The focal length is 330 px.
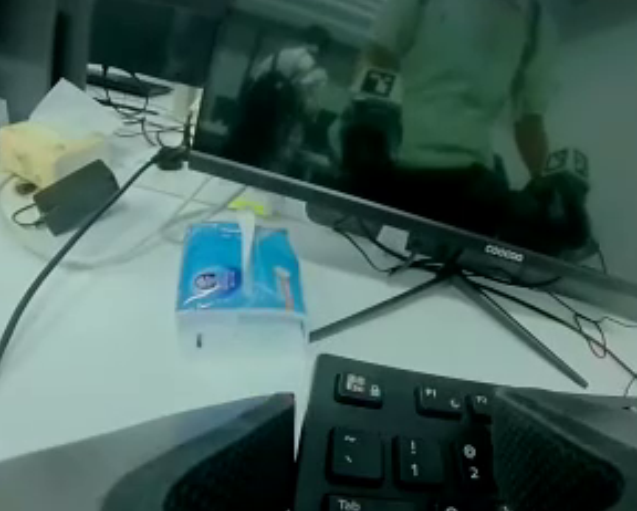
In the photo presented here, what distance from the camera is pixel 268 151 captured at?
268mm

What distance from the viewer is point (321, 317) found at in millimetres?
321

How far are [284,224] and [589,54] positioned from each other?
38.7 cm

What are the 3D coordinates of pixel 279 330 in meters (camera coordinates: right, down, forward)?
(-0.030, 0.057, 0.258)

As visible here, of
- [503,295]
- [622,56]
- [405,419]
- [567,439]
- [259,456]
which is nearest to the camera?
[567,439]

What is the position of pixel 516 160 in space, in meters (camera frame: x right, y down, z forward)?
(0.168, -0.082, 0.245)

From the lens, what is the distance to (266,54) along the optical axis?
0.23 metres

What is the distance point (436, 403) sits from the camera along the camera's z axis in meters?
0.10

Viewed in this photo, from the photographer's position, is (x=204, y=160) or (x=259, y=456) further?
(x=204, y=160)

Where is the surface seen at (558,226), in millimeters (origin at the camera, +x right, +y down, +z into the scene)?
(228, -25, 266)

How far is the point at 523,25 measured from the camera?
19.6cm

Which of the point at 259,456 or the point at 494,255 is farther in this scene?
the point at 494,255

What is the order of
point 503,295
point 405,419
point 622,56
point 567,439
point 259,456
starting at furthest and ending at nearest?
point 503,295
point 622,56
point 405,419
point 259,456
point 567,439

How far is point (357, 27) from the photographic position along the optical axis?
21.8 cm

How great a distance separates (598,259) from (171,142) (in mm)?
662

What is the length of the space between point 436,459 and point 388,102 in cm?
23.7

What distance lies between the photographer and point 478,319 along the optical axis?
14.28 inches

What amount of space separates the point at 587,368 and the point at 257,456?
1.424 feet

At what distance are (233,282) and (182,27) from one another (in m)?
0.53

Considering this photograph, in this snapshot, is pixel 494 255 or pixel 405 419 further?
pixel 494 255

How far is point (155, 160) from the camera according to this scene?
39.4cm

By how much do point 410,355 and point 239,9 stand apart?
12.94 inches

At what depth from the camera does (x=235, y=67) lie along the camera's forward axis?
9.49 inches
